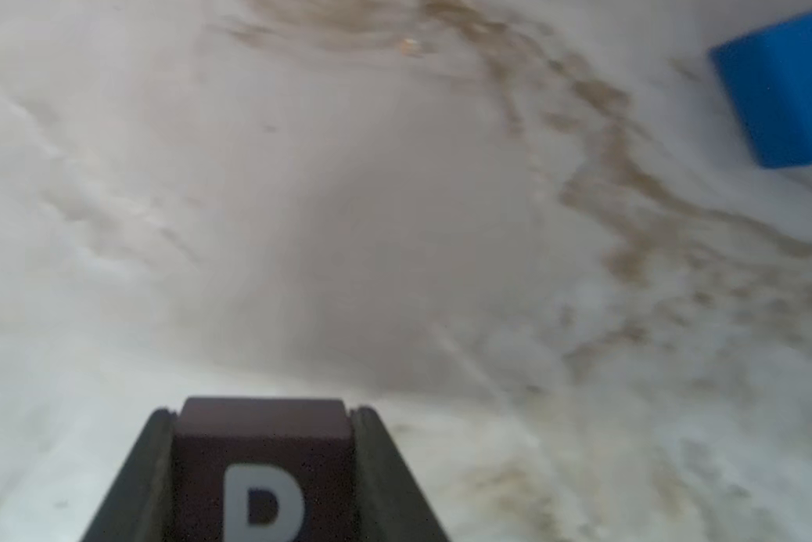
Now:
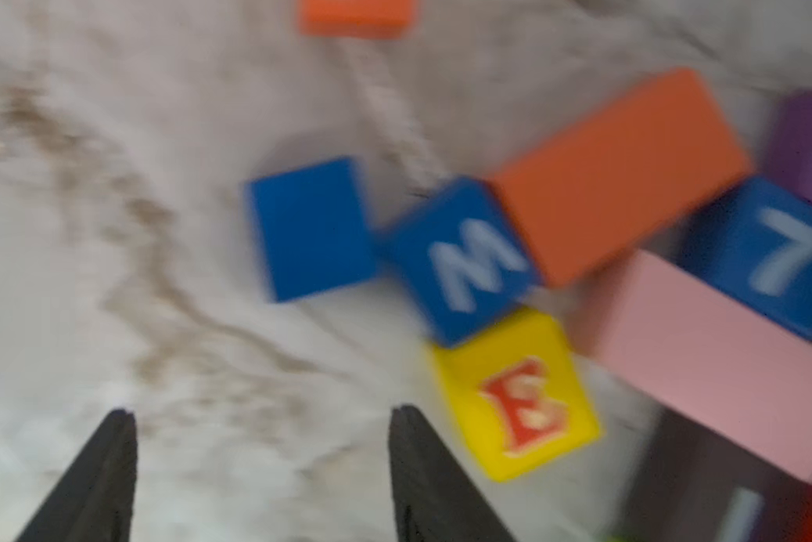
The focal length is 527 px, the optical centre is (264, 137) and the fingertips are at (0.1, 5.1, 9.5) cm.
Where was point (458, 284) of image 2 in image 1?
out of view
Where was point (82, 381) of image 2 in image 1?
[549, 284]
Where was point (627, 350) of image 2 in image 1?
out of view
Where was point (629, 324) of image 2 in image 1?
out of view
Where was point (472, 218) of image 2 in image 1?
out of view
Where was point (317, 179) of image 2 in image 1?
out of view
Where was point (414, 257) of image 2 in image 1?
out of view
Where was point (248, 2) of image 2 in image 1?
out of view
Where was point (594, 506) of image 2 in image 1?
out of view
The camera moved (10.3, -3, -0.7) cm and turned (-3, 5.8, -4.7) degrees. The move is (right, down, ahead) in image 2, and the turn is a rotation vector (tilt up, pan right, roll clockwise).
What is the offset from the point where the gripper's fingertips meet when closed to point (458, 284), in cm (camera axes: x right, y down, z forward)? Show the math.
Match in image 1: out of view, so can't triangulate
Depth: about 13.1 cm
Right of the camera: about 4.8 cm
Down from the camera: about 3.4 cm
From the fingertips = (right, down, depth) - fingertips = (4.8, 3.4, 13.1) - (0.1, 5.1, 9.5) = (4.7, -1.7, 3.6) cm
Would the fingertips close on that exact spot? no
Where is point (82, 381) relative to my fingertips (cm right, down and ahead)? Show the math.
Match in image 1: (549, 284)
Lens distortion: small
With the camera's turn undone = (549, 284) rotated by (3, -5.8, 4.7) degrees = (469, 268)
Disparity in x = 469 - 82 = 387 px
Pixels from centre = 469 - 264 = 205 px
Depth = (focal length * move right - pixels from centre * move ahead) / disparity = (527 * 10.3 - 205 * (-0.7)) / 387 = (5428.1 - (-143.5)) / 387 = 5571.6 / 387 = 14.4 cm
Right of the camera: about -5.0 cm
Down from the camera: about 6.2 cm
From the fingertips = (right, down, depth) - fingertips = (-5.0, 6.2, 14.4) - (0.1, 5.1, 9.5) = (-5.1, 1.1, 4.9) cm
Would the fingertips close on that exact spot? no
